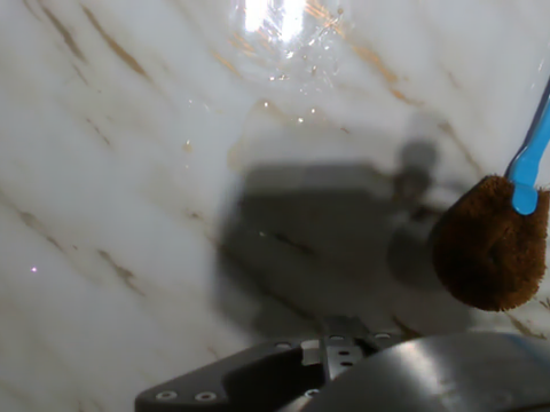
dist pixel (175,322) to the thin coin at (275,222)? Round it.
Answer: No thin coin visible
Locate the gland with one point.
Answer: No gland in this image
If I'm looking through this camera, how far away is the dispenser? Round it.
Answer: Not in frame
